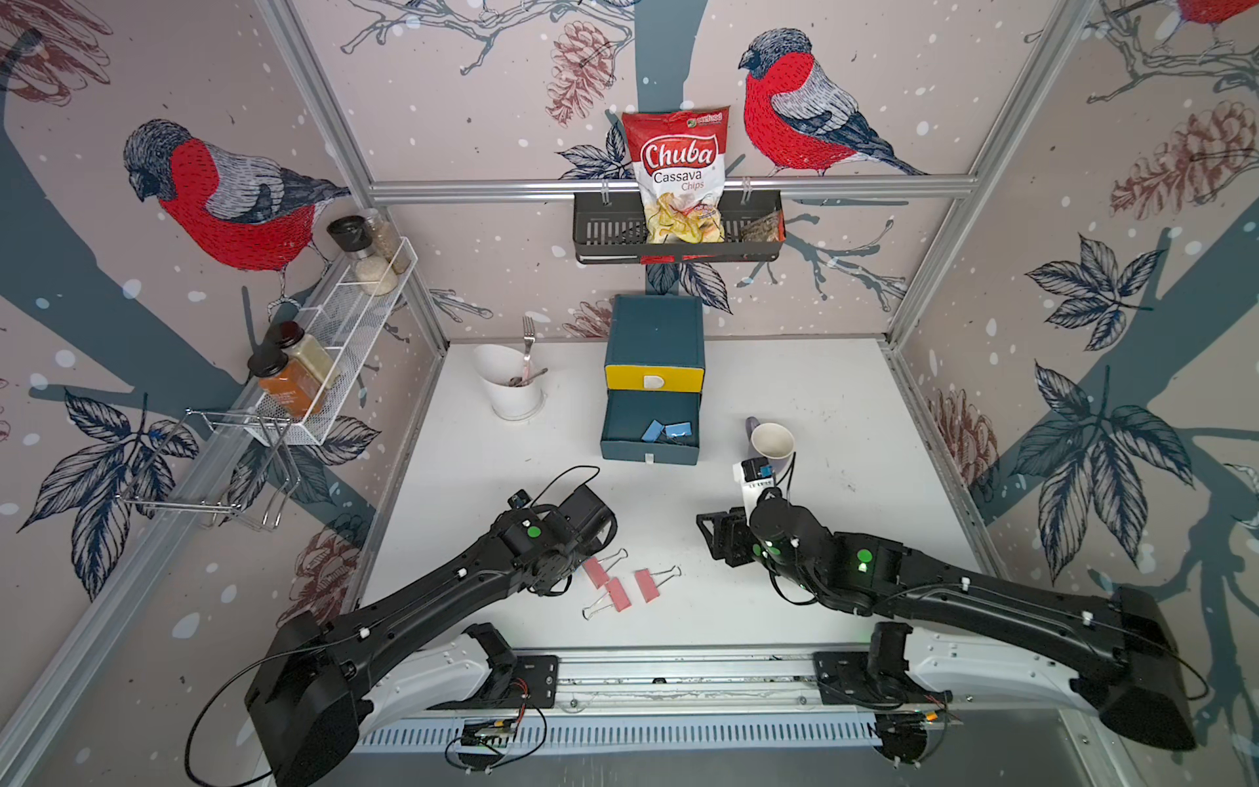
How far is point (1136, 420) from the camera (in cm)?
66.5
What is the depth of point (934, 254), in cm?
106.7
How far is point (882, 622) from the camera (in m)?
0.697
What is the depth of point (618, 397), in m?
1.001
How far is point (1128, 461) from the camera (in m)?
0.677
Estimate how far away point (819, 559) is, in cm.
55.1
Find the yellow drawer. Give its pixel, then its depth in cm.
(624, 378), 90.1 cm
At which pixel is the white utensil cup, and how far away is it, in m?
(522, 398), 1.026 m
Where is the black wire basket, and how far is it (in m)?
(753, 236), 0.913 m
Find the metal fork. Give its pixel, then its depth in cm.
(530, 326), 104.3 cm
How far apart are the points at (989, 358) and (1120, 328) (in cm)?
25.5
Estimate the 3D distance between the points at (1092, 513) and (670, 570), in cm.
66.9
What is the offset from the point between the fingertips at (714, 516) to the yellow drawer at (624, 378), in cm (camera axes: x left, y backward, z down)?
14.9, -14.2, -22.1
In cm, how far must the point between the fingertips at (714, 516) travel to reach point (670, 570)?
17.3
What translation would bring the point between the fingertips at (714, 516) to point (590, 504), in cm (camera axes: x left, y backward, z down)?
18.3, 12.7, -5.3
